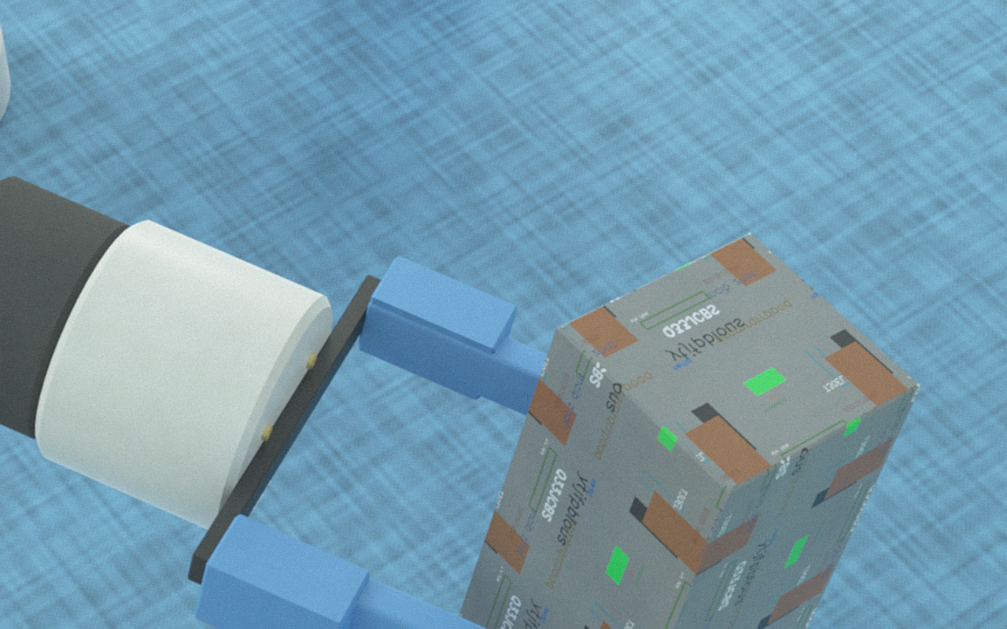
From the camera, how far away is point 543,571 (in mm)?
845

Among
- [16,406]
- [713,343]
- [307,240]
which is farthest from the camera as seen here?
[307,240]

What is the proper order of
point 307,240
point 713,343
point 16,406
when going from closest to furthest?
point 713,343 → point 16,406 → point 307,240

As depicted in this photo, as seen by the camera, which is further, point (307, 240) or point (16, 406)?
point (307, 240)

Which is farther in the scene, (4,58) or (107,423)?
(4,58)

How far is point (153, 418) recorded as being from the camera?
0.852 metres

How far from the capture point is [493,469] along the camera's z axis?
1117 mm

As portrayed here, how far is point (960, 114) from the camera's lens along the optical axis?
123.5 centimetres

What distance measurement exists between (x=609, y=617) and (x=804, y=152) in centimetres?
43.0

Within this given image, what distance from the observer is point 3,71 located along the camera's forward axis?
1.218m

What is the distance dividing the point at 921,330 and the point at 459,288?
295mm

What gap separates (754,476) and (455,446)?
1.172ft

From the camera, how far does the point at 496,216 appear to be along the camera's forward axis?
1198 millimetres

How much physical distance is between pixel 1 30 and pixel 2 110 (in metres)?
0.033

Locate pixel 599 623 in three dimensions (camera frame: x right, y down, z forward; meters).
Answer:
(0.027, 0.087, 0.834)

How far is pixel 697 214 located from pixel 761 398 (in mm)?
406

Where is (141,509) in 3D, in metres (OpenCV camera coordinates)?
(-0.135, 0.073, 1.104)

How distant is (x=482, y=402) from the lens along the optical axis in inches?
44.78

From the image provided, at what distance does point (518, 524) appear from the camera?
846mm

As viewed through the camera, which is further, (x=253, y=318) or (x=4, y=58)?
(x=4, y=58)

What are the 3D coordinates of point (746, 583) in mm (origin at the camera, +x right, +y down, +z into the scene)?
(68, 75, 826)

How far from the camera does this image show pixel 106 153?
121.8 cm
